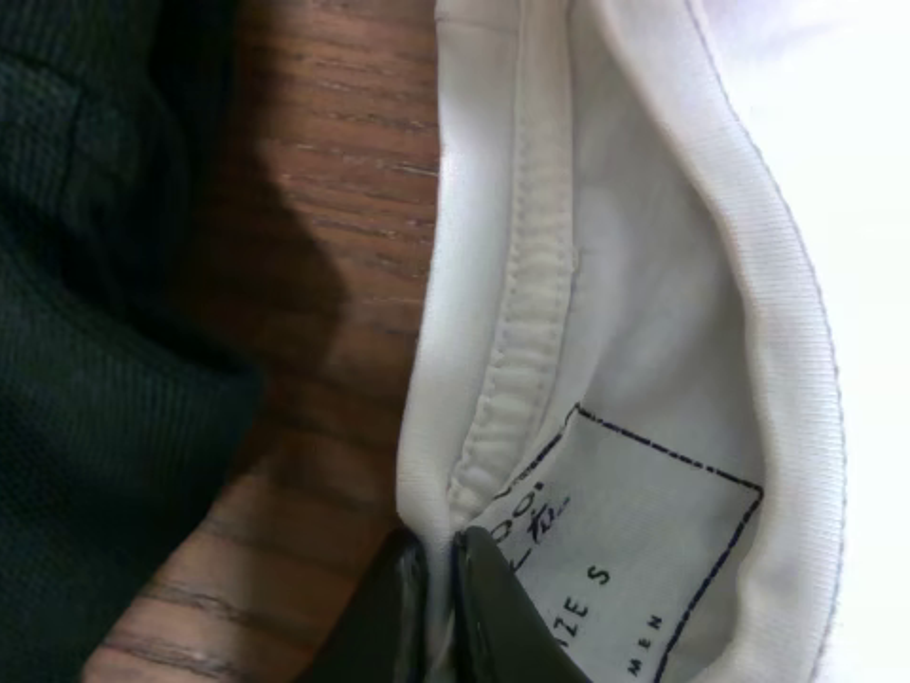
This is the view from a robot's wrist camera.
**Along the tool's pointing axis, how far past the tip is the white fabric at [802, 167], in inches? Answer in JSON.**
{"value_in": 1.3}

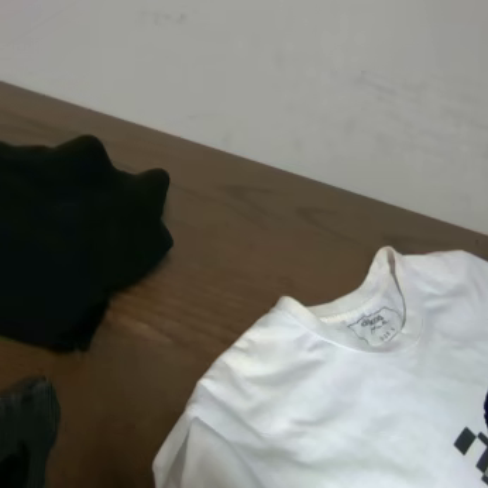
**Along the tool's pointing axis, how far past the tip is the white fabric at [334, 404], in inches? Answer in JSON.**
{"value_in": 6.1}

